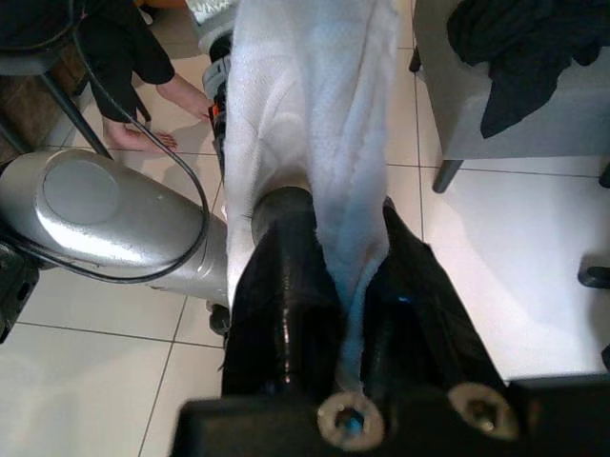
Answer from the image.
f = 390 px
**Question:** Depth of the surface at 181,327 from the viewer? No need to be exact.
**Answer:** 89 centimetres from the camera.

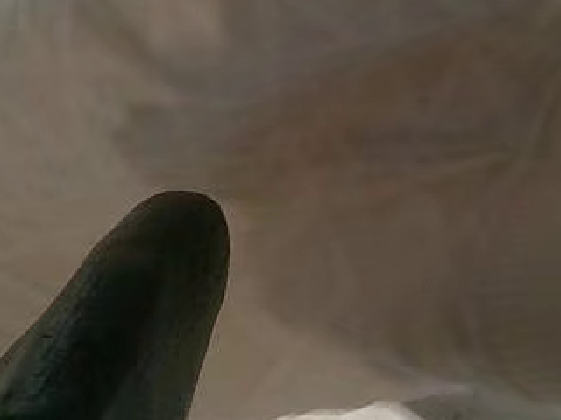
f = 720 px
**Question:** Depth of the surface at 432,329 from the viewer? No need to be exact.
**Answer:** 12 centimetres from the camera.

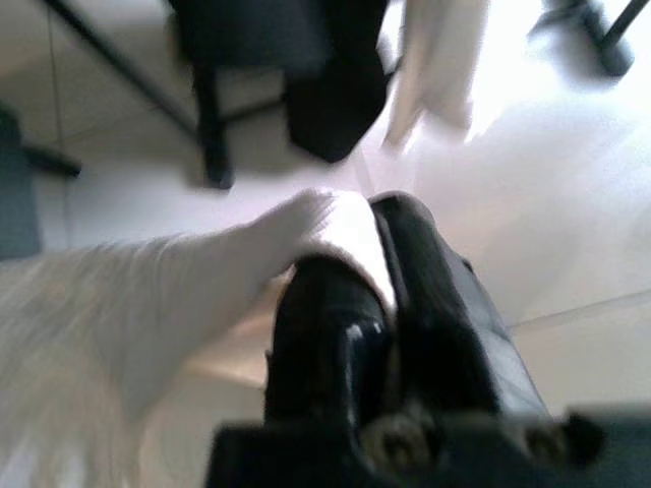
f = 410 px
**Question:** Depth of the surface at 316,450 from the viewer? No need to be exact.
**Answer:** 6 centimetres from the camera.

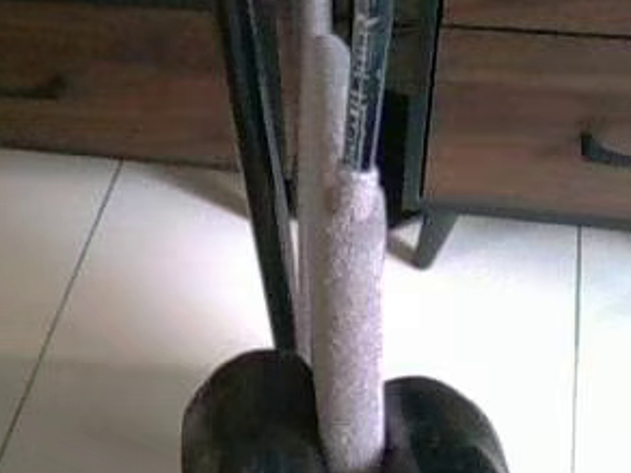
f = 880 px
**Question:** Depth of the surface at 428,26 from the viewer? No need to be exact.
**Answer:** 67 centimetres from the camera.

